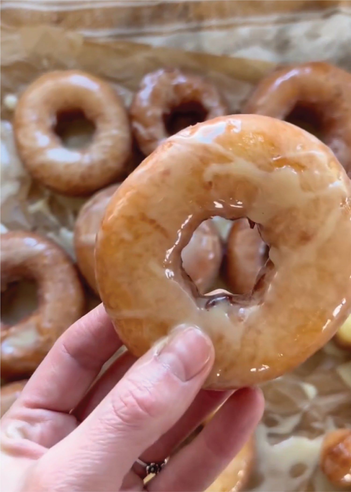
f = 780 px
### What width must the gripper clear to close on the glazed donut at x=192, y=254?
8 cm

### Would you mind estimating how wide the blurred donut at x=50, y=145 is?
7 cm

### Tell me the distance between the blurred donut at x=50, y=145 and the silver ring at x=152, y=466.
19 cm

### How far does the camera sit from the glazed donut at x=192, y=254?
43 cm

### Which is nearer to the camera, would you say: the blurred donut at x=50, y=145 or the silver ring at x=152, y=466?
The silver ring

